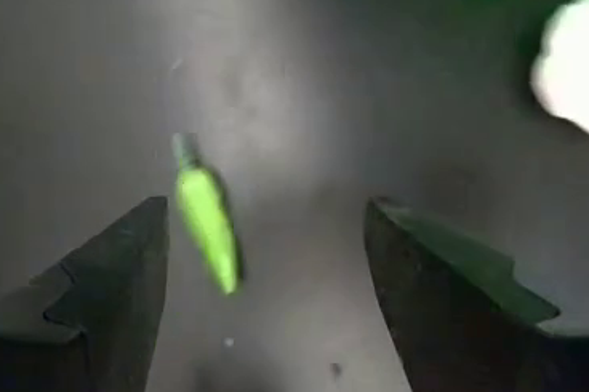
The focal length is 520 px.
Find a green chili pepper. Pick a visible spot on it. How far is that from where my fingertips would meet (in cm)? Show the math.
Where the fingertips would meet: pixel (280, 226), depth ≈ 10.9 cm
Green chili pepper: pixel (207, 224), depth ≈ 21.4 cm
Forward = object depth − fingertip depth = 21.4 − 10.9 = 10.5 cm
Right of the fingertips ≈ -2.0 cm
Down from the fingertips ≈ 1.7 cm
Straight-line distance = √(forward² + right² + down²) = √(10.5² + (-2.0)² + 1.7²) = 10.8 cm
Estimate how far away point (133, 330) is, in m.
0.08
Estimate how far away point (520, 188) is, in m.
0.20
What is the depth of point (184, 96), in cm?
23.2
